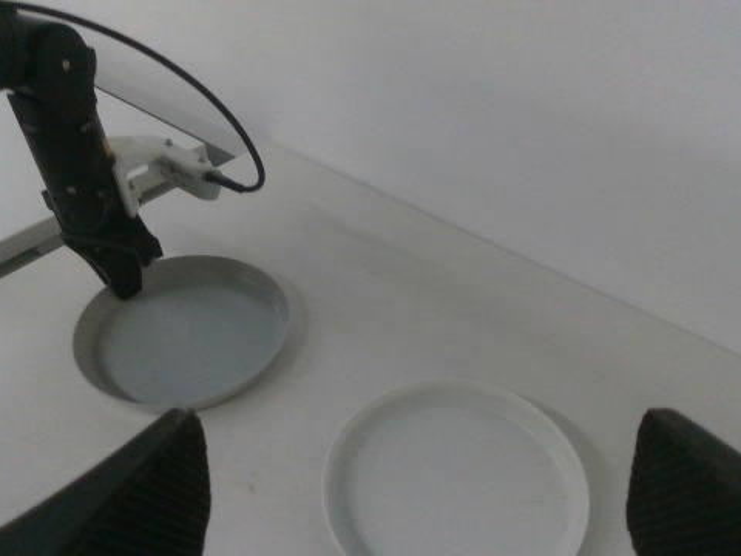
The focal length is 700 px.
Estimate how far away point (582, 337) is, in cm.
63.4
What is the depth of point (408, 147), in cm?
75.4
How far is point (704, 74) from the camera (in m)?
0.511
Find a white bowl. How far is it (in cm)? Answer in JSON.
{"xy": [456, 470], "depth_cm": 52.9}
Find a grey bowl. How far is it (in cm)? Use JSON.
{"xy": [184, 328], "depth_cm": 64.4}
